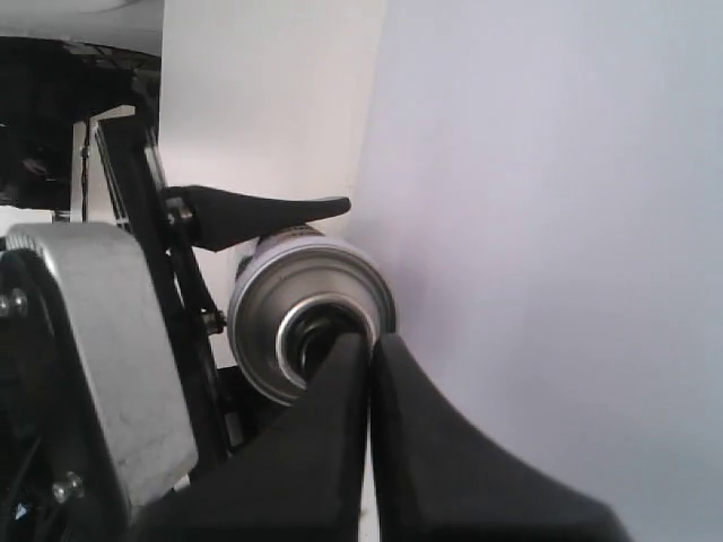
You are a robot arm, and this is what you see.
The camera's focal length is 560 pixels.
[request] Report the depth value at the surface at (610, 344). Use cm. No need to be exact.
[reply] 20 cm
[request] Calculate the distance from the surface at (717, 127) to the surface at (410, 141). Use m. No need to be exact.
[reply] 0.15 m
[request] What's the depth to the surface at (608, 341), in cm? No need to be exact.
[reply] 20 cm
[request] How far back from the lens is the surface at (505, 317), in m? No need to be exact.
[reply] 0.24 m
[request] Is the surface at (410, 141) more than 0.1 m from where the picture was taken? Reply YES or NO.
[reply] YES
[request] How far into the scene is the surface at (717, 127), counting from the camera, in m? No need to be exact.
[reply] 0.17 m
